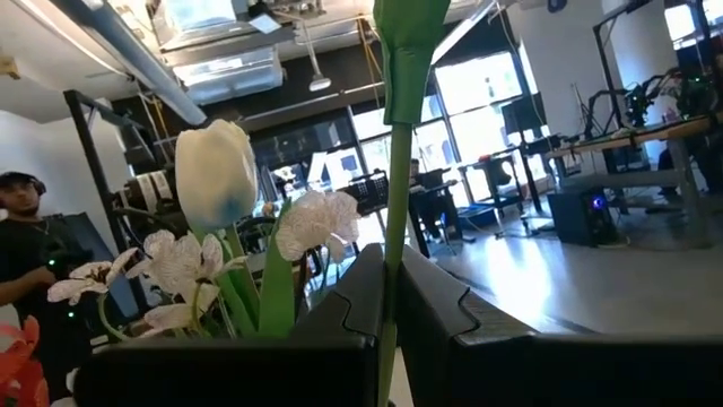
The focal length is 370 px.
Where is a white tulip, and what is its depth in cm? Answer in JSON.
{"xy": [216, 169], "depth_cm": 15.6}
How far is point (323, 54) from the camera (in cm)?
487.3
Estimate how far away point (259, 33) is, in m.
3.549
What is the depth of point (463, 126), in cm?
501.4
